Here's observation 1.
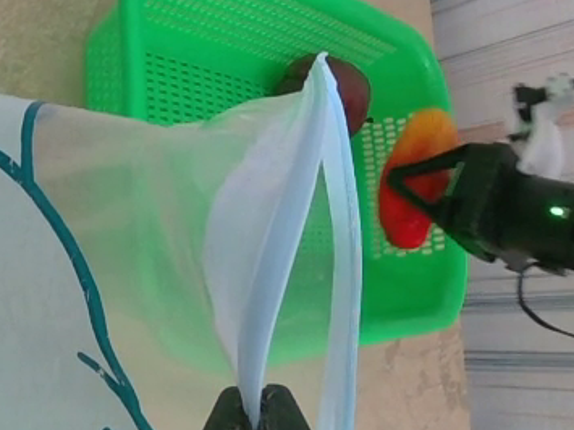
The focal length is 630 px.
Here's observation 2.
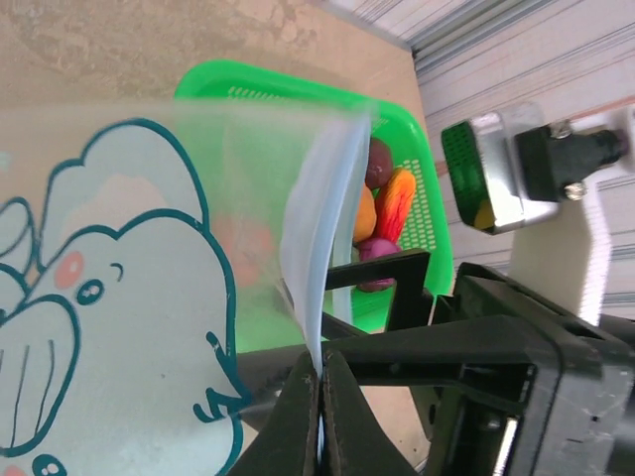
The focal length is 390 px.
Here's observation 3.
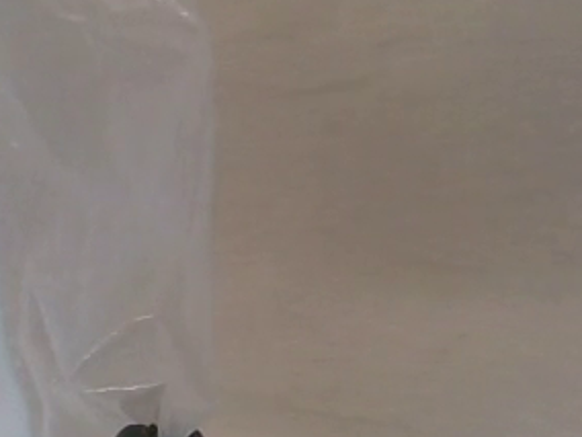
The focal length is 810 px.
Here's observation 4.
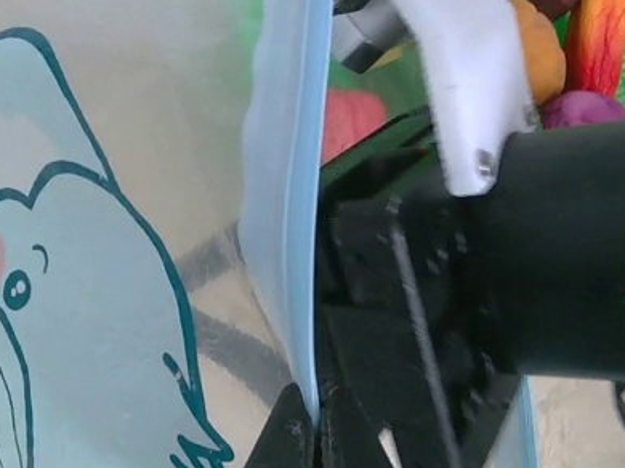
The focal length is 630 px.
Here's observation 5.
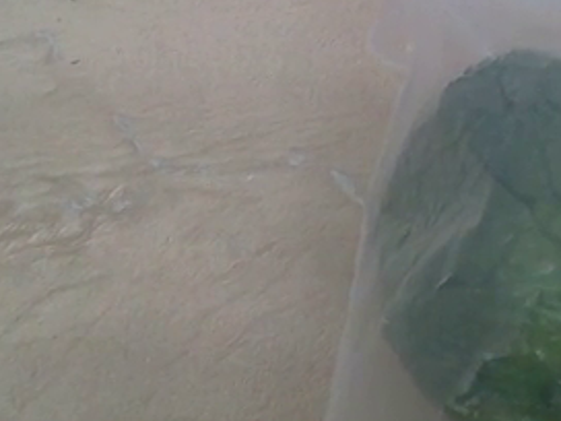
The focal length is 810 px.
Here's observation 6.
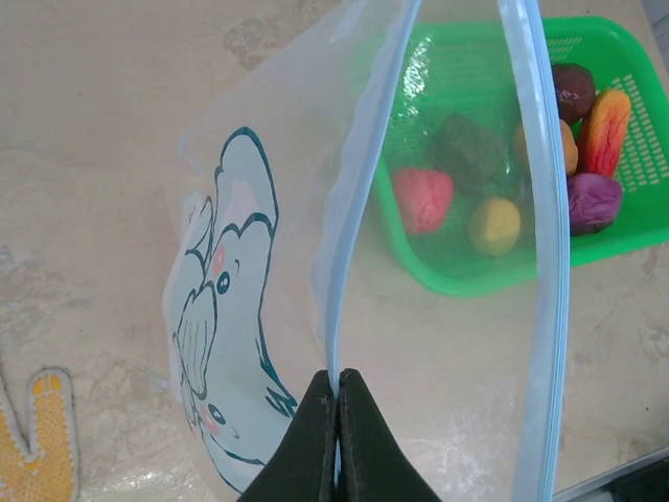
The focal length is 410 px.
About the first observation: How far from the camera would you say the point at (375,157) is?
Approx. 63.3cm.

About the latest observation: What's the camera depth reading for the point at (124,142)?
Approx. 40.0cm.

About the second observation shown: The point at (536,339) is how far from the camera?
Approx. 9.9cm.

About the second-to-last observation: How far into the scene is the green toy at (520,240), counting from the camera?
Approx. 12.6cm.

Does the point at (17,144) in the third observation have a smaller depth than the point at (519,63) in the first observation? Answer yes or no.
Yes.

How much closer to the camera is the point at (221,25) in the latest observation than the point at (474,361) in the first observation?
39.9cm.

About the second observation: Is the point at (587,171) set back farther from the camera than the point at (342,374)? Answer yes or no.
Yes.

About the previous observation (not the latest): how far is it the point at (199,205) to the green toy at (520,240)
Approx. 10.0cm.

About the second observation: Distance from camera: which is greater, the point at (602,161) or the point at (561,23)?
The point at (561,23).

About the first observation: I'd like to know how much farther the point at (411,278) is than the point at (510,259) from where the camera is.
Approx. 13.3cm.

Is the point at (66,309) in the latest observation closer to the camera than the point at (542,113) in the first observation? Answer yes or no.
Yes.

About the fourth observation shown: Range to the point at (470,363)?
Approx. 13.0cm.

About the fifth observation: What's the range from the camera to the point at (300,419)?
Approx. 16.9cm.

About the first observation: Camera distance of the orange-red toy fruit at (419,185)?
Approx. 47.4cm.

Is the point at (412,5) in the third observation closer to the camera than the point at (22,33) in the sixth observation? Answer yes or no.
Yes.

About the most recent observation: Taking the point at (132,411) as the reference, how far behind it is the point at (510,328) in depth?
Approx. 10.7cm.

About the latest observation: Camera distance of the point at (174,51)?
Approx. 43.2cm.

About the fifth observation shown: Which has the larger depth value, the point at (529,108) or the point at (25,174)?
The point at (25,174).

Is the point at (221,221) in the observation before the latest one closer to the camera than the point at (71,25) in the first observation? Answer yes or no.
Yes.

